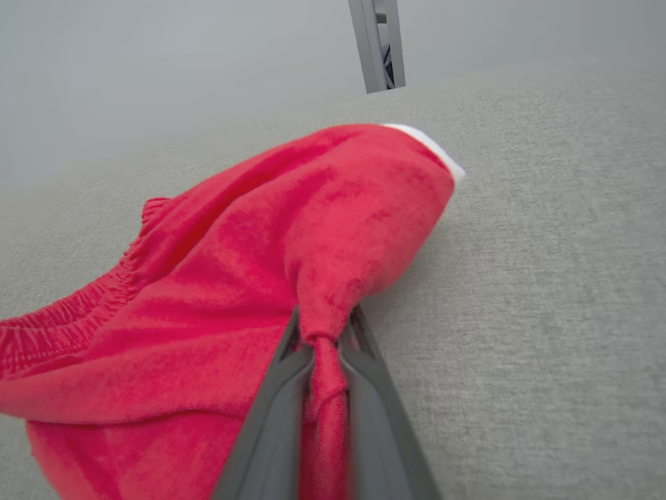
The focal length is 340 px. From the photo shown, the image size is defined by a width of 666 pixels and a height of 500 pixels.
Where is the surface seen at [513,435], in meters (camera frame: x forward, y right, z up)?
(0.097, 0.053, -0.054)

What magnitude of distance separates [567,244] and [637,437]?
7.3cm

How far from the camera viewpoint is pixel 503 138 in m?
0.202

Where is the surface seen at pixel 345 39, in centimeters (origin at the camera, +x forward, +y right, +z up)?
(54.5, 1.8, 32.1)

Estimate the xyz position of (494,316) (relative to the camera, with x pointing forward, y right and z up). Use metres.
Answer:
(0.124, 0.058, -0.024)

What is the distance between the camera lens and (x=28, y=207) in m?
0.349

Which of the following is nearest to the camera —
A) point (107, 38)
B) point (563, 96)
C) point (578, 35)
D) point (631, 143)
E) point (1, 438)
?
point (1, 438)

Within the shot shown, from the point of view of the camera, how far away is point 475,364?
113 millimetres

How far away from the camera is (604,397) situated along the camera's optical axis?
98mm

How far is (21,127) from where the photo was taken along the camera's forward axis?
0.699m

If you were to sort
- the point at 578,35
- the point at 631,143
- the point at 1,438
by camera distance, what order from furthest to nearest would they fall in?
the point at 578,35 > the point at 631,143 > the point at 1,438

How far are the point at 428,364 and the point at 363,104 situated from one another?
0.242 meters

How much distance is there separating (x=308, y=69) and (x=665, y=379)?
60.1cm

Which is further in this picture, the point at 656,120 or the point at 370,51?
the point at 370,51

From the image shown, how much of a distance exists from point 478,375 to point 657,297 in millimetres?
67

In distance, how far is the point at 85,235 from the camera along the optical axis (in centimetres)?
24.9

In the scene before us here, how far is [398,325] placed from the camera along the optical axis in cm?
13.0

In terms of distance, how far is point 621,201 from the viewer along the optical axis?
14.7cm

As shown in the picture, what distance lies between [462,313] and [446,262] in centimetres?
2.6

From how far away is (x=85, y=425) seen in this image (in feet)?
0.403

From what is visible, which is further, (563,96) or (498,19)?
(498,19)

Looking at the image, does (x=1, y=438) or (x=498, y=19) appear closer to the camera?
(x=1, y=438)

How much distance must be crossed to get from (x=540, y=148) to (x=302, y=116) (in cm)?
19.6
